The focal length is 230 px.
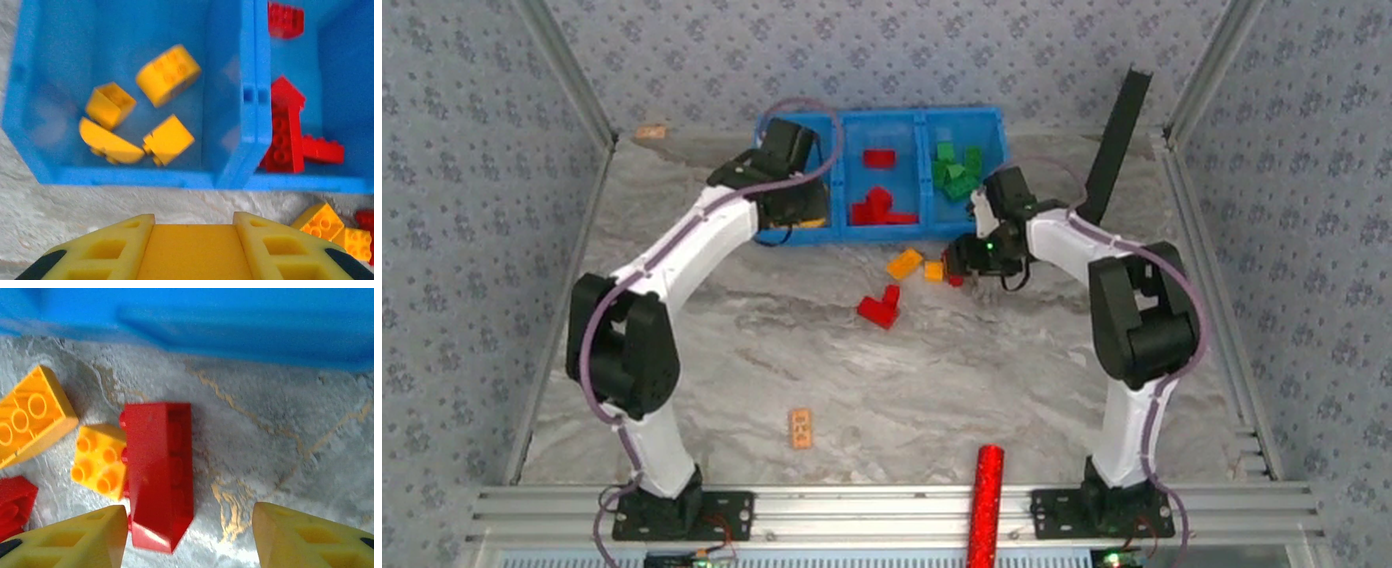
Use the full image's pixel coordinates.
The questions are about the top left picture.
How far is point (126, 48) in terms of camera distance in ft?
0.844

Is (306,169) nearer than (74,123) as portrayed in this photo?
No

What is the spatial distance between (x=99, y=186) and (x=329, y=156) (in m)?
0.244

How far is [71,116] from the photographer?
202mm

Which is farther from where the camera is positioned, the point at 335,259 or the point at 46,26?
the point at 46,26

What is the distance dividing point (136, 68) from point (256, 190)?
180 millimetres

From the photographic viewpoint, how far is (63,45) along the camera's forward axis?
179 mm

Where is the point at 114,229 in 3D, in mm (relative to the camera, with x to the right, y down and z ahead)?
(-25, 30, 75)

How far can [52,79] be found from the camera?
0.540ft

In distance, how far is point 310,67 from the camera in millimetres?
292

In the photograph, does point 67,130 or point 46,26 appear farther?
point 67,130

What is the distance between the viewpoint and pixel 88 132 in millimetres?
207

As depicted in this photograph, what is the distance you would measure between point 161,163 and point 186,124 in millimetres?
58

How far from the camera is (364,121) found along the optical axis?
228 mm

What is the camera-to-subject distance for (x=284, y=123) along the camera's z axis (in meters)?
0.220

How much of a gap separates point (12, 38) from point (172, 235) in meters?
0.283

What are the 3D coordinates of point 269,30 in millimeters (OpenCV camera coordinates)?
(98, -135, 278)

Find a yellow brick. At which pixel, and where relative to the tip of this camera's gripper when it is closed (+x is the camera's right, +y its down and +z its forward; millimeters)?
(192, 254), offset (0, 1, -22)
